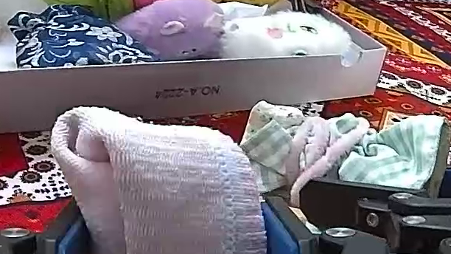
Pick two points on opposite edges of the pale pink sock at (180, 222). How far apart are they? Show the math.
True span: about 4.1 cm
Opposite edges: (92, 250), (260, 199)
Span in pixels = sqrt((260 - 92)^2 + (250 - 199)^2) = 176 px
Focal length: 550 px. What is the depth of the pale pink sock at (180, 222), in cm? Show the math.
Distance from the camera = focal length * true span / span in pixels = 550 * 4.1 / 176 = 12.8 cm
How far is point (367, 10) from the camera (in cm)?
55.8
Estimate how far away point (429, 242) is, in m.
0.144
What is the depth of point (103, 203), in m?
0.122
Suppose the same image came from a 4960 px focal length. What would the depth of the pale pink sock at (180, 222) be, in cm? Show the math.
Distance from the camera = focal length * true span / span in pixels = 4960 * 4.1 / 176 = 115.5 cm
